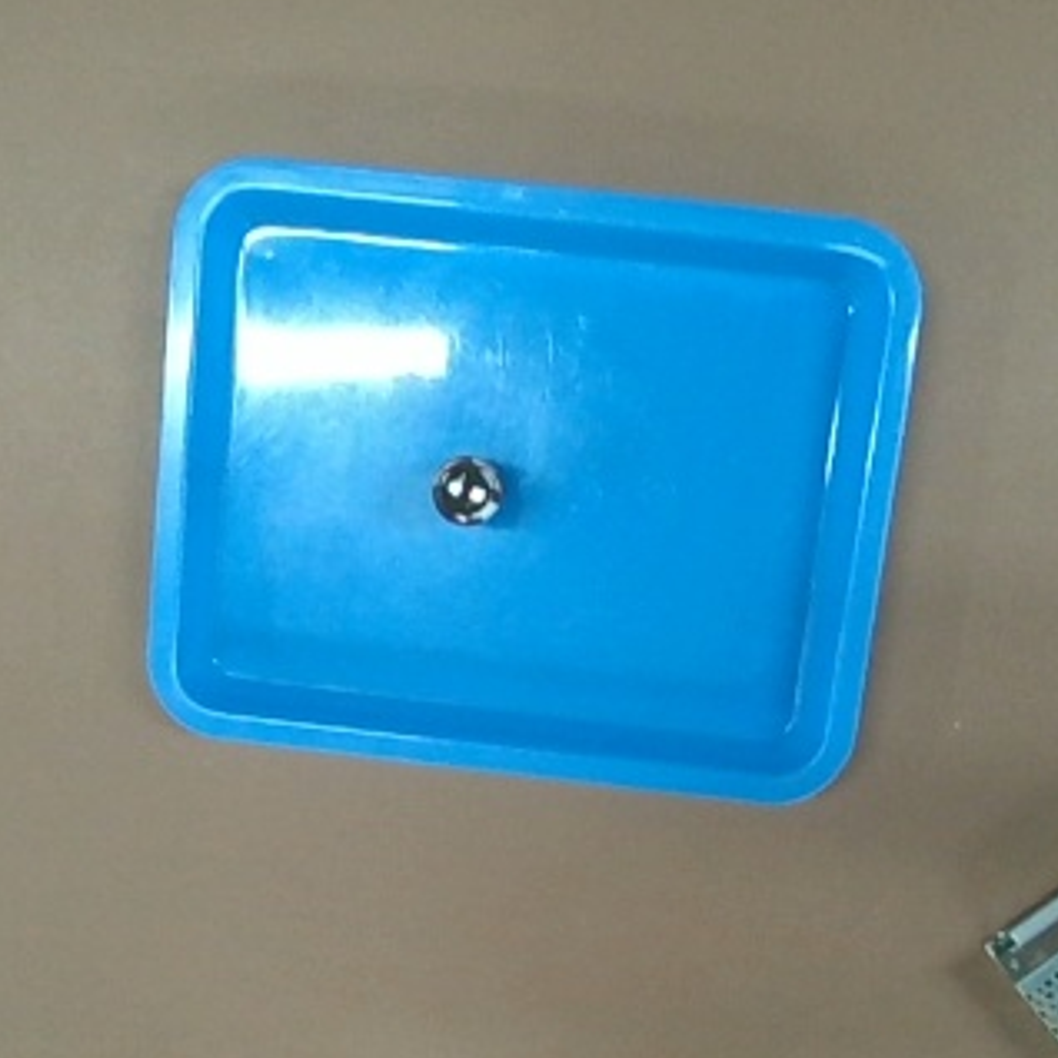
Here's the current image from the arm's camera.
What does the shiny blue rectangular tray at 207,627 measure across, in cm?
33.4 centimetres
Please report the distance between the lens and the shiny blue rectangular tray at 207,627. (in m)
0.620 metres
